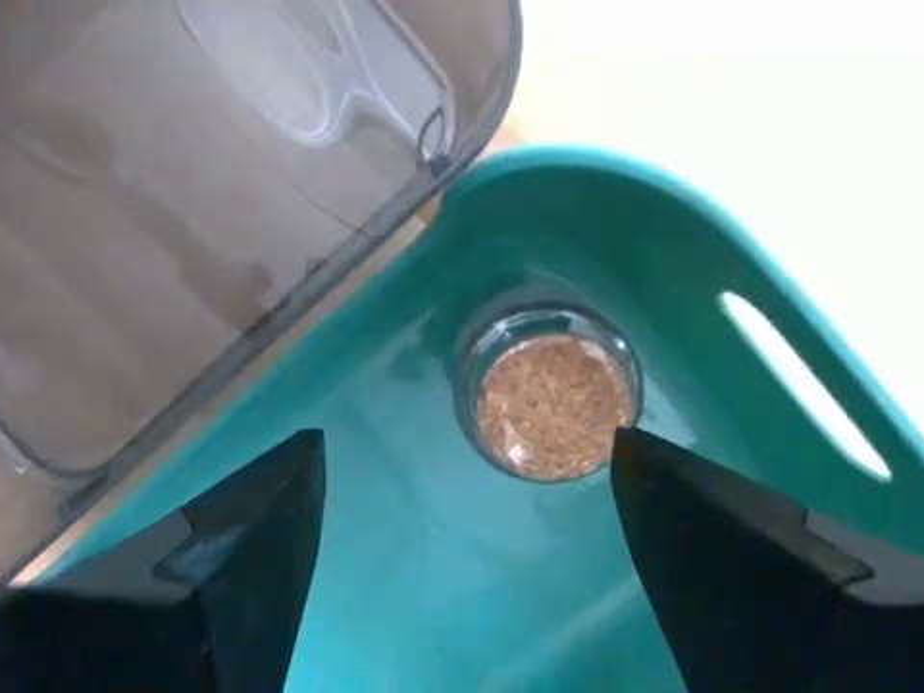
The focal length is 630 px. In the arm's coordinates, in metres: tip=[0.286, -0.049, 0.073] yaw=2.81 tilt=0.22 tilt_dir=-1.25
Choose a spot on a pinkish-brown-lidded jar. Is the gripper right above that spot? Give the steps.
Pinkish-brown-lidded jar: pixel (549, 407)
Going straight down, the gripper lands at: (480, 426)
Gap right in the picture ≈ 0.014 m
Gap up in the picture ≈ 0.004 m
Picture right, in the arm's axes = (cos(yaw), sin(yaw)) = (cos(2.81), sin(2.81)) = (-0.946, 0.326)
Picture up, in the arm's axes = (-sin(yaw), cos(yaw)) = (-0.326, -0.946)
Move = gap right * picture right + gap up * picture up = 0.014 * (-0.946, 0.326) + 0.004 * (-0.326, -0.946) = (-0.015, 0.001) m
New position = tip + move = (0.286, -0.049) + (-0.015, 0.001) = (0.271, -0.048) m
Length of the move = sqrt((-0.015)^2 + 0.001^2) = 0.015 m
Lined up (within 0.02 m)? 0.015 < 0.02, so yes
